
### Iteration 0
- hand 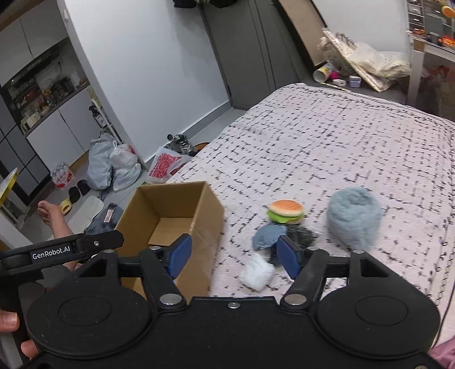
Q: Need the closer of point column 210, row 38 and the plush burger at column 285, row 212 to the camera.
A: the plush burger at column 285, row 212
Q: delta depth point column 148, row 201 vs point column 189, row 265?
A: approx. 143 mm

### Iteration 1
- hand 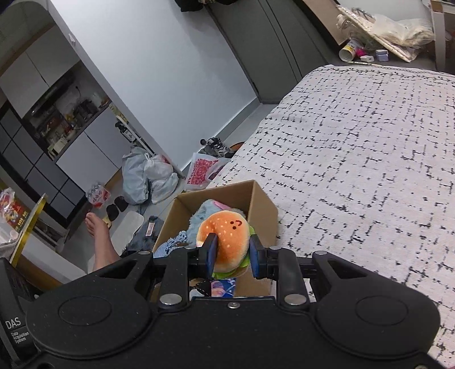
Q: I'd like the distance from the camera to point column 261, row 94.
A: approx. 1635 mm
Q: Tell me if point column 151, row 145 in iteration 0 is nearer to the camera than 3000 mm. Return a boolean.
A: true
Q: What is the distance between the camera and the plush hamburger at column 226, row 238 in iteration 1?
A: approx. 132 mm
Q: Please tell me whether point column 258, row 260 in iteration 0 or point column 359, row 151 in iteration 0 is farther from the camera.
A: point column 359, row 151 in iteration 0
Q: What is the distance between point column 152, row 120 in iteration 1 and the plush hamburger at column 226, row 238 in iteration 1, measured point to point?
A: approx. 1263 mm
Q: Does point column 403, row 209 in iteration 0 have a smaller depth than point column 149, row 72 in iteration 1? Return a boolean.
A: true
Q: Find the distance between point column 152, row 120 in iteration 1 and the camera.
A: approx. 1202 mm
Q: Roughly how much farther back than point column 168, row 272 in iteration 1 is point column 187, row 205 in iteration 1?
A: approx. 285 mm
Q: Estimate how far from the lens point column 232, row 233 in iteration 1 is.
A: approx. 134 mm
